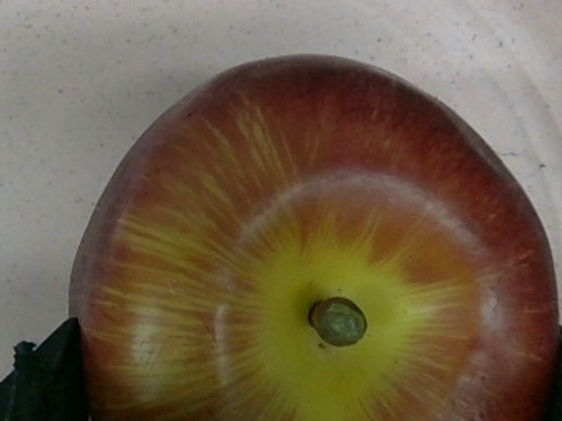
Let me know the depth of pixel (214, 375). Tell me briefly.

The z-distance from the camera to pixel (214, 375) is 3.3 in.

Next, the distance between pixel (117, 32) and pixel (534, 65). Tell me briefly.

Pixel (534, 65) lies at a distance from pixel (117, 32) of about 4.0 in.

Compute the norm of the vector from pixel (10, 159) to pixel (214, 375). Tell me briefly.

The straight-line distance between pixel (10, 159) and pixel (214, 375) is 3.6 in.

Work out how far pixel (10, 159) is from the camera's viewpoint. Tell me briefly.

From the lens, pixel (10, 159) is about 6.0 in away.

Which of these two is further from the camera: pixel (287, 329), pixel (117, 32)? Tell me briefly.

Checking pixel (287, 329) against pixel (117, 32), the farther from the camera turns out to be pixel (117, 32).

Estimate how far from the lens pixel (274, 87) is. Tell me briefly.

The camera sees pixel (274, 87) at a depth of 3.6 in.

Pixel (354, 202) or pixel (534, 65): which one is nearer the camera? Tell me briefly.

Weighing pixel (354, 202) against pixel (534, 65) for camera distance, the nearer is pixel (354, 202).

